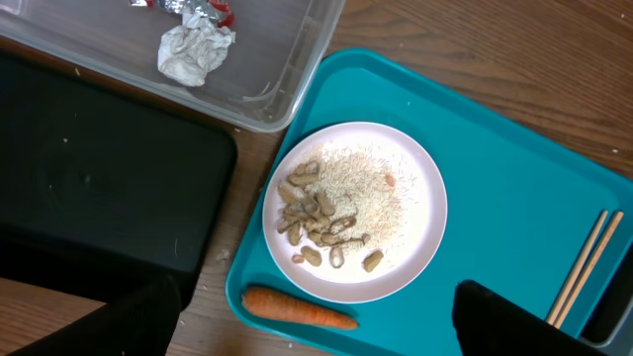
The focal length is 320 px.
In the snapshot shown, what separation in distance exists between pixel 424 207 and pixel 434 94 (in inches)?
4.57

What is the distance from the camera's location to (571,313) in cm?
38.3

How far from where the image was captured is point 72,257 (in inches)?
12.39

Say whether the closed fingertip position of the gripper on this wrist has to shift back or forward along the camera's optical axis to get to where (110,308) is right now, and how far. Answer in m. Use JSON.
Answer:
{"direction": "back", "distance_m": 0.025}

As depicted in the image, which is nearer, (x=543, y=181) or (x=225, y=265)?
(x=225, y=265)

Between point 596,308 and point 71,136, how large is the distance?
605 mm

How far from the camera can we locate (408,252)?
34.7cm

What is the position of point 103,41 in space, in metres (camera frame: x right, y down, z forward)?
(-0.194, -0.125, 0.288)

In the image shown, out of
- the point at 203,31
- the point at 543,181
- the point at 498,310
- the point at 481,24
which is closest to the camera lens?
the point at 498,310

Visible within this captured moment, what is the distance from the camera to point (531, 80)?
0.339m

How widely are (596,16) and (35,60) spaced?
553 mm

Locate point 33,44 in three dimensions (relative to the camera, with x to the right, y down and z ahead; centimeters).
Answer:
(-25.2, -11.8, 28.2)

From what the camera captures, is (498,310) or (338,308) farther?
(338,308)

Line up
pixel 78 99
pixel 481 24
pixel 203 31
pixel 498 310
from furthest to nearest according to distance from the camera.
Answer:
pixel 481 24 → pixel 78 99 → pixel 203 31 → pixel 498 310

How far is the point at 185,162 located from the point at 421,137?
239 millimetres

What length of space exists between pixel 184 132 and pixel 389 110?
202mm

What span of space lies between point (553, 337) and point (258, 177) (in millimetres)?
285

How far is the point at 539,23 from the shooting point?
13.00 inches

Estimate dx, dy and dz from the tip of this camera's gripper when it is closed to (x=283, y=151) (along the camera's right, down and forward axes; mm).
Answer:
(-32, -59, 213)

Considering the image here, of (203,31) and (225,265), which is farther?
(225,265)

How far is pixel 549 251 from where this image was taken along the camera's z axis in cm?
37.3

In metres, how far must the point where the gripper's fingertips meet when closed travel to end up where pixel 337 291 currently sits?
0.257

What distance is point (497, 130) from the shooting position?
0.339 meters

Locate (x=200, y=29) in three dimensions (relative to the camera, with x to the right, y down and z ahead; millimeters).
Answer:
(-93, -119, 254)

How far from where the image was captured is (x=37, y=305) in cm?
32.1

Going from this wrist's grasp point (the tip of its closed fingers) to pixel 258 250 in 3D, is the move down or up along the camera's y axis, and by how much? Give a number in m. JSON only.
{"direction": "down", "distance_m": 0.041}

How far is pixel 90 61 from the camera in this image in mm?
283
